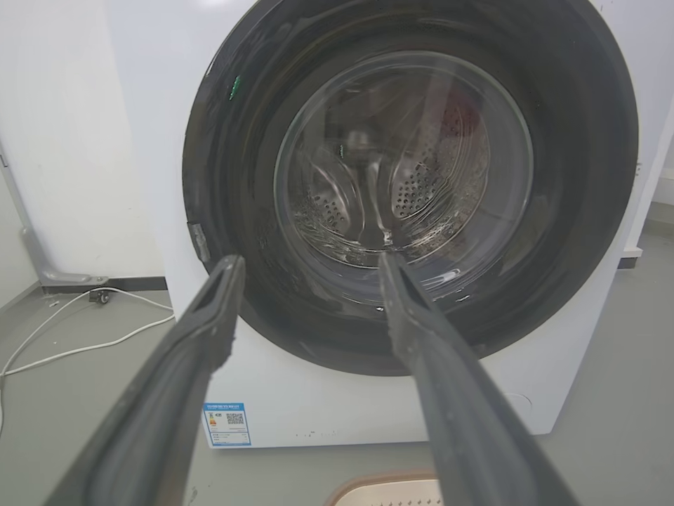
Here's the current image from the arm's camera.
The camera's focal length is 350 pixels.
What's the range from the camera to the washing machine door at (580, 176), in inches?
Around 15.0 in.
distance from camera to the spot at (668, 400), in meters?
Around 0.719 m.
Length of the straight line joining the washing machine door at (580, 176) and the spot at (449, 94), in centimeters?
Around 16.8 cm.
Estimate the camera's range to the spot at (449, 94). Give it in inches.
Around 15.1 in.
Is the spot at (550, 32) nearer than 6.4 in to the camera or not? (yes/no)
No.
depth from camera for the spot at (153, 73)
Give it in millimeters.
Around 335 mm.
